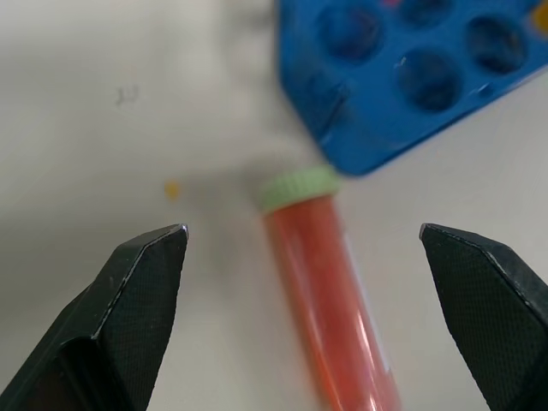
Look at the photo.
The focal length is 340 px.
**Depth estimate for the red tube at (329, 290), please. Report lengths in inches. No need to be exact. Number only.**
5

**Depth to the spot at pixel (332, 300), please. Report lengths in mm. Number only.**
134

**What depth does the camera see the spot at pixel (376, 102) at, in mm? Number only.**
134

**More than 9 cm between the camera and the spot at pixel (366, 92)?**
Yep

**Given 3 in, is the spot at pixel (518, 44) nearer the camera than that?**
Nope

